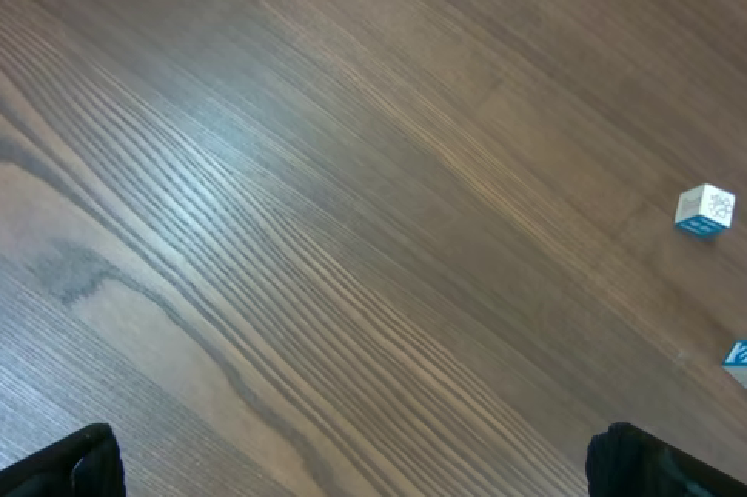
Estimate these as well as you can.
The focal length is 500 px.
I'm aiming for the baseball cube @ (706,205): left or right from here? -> Right
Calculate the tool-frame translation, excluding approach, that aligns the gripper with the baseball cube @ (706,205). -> 0.287 m right / 0.059 m down
